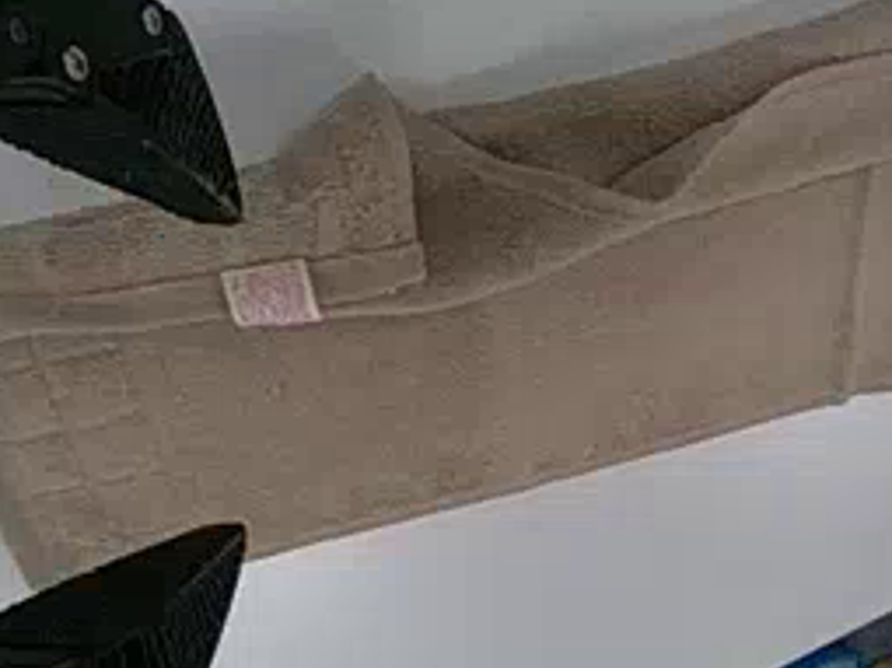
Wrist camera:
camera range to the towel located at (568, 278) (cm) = 34
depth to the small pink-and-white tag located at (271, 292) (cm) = 31
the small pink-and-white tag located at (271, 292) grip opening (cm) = 3
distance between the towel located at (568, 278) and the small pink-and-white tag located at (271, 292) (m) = 0.13
